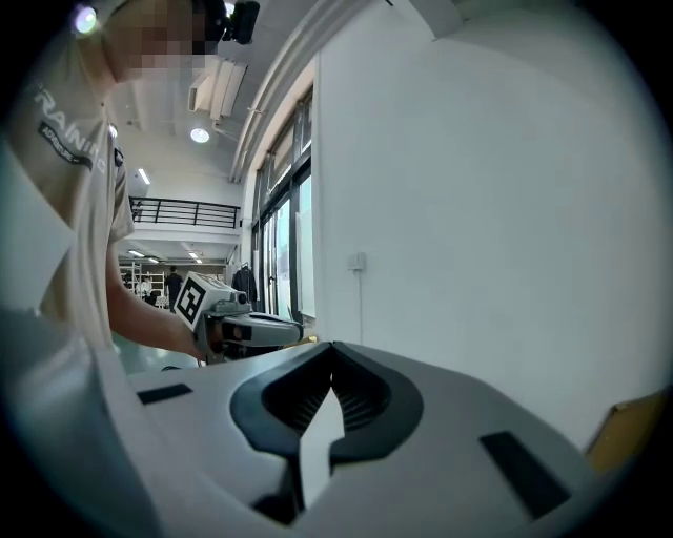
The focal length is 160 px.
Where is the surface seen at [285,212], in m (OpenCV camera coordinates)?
(-0.792, -0.824, 2.284)

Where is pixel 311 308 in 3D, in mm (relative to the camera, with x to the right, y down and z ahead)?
(-274, 443, 1643)

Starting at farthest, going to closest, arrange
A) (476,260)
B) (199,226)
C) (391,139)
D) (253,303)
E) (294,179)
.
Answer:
1. (199,226)
2. (253,303)
3. (294,179)
4. (391,139)
5. (476,260)

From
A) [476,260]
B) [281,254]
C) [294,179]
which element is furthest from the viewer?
[281,254]

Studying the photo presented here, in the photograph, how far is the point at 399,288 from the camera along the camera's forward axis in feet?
1.869

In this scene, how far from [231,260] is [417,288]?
584.2cm

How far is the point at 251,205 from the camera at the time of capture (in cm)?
392.6

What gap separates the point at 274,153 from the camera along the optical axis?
3.319 metres

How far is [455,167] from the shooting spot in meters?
0.393

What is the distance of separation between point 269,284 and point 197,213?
156.39 inches

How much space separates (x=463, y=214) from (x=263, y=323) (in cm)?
56.5

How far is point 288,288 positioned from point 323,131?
1.781 meters

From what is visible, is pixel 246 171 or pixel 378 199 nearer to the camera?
pixel 378 199

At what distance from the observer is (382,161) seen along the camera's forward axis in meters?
0.613

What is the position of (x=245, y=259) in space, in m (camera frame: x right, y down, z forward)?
(-2.347, -0.199, 3.720)

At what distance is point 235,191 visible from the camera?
455.0cm

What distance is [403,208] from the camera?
552mm

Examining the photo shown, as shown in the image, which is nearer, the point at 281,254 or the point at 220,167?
the point at 281,254

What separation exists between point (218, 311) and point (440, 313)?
567 millimetres

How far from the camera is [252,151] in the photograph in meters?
3.414

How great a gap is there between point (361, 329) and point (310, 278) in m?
1.047

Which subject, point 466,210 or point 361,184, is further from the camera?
point 361,184

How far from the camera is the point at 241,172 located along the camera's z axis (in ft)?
13.914
